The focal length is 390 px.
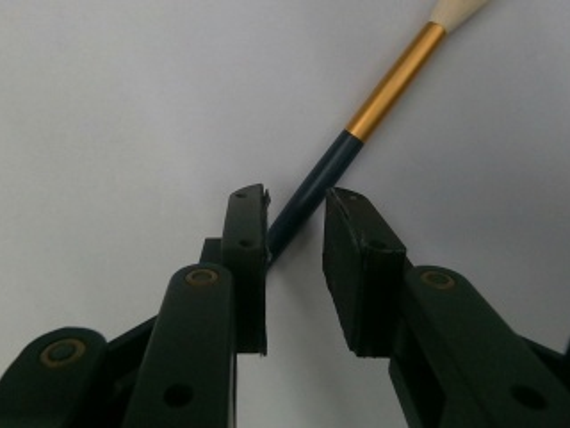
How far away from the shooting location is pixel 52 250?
139mm

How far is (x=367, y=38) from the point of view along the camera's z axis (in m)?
0.117

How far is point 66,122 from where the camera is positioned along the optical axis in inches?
5.15

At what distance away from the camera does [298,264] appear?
0.424 feet

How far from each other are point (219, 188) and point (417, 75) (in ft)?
0.229

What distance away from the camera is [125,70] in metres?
0.126

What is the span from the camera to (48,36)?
0.415 feet

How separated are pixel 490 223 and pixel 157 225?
0.351 ft

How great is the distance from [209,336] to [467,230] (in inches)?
3.71

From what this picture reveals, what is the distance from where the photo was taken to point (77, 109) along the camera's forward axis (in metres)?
0.130

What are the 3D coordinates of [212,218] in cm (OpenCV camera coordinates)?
(-2.5, 0.2, 13.0)

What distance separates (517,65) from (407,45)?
31mm

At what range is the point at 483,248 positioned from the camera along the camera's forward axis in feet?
0.400

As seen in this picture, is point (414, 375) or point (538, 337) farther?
point (538, 337)

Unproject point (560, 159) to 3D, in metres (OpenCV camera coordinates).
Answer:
(0.078, -0.016, 0.116)

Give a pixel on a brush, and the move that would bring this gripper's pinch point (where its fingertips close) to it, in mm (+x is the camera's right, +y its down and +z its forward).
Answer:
(342, 152), offset (16, -21, 7)

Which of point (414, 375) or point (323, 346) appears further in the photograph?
point (323, 346)
